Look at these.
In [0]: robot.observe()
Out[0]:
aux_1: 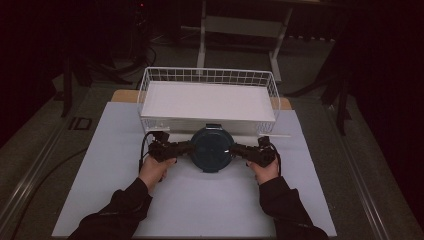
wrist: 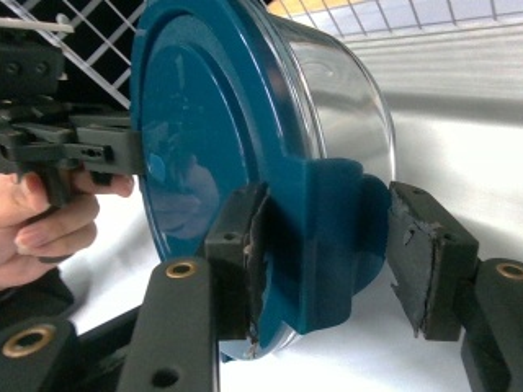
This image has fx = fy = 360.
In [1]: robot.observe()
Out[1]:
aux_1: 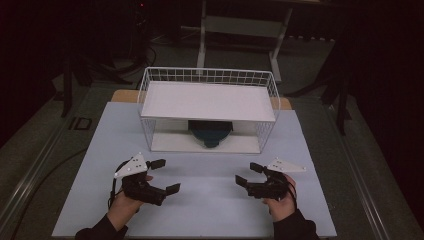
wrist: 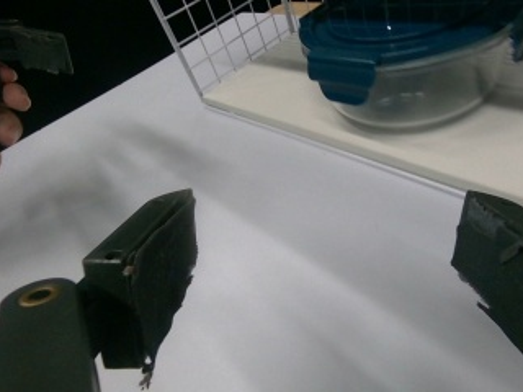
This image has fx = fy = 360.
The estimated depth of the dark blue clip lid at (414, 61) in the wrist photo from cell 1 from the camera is 7.7 inches.
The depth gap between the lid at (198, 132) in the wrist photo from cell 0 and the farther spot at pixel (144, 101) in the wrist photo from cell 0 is 1.6 inches.
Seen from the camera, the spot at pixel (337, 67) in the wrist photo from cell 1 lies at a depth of 8.4 inches.
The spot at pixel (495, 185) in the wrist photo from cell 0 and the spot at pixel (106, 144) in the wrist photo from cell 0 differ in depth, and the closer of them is the spot at pixel (495, 185) in the wrist photo from cell 0.
